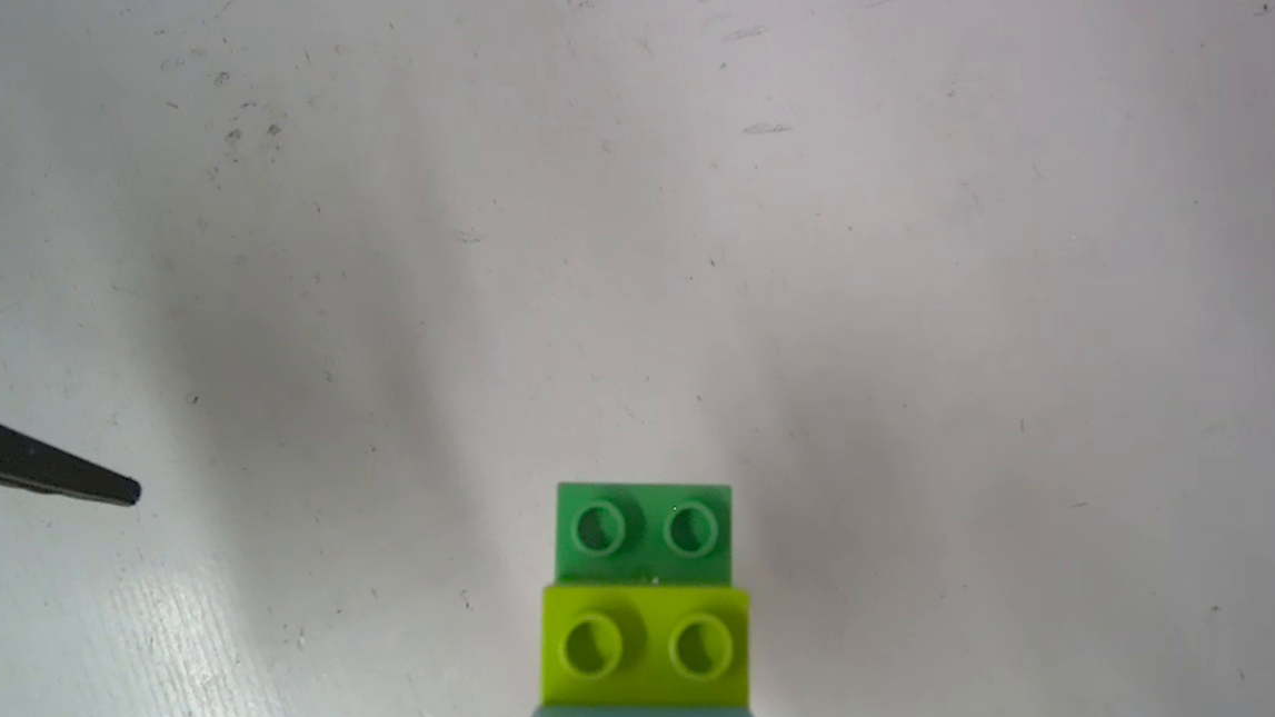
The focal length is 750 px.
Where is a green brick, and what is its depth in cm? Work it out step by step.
Pixel: (635, 535)
Endpoints: (557, 532), (730, 536)
Apparent span = √((730 - 557)² + (536 - 532)²) = 173 px
Actual span ≈ 2.6 cm
Distance = focal length · actual span / apparent span = 750 · 2.6 / 173 = 11.3 cm
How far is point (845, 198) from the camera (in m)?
0.273
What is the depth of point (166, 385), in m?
0.261
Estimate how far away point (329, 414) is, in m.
0.261
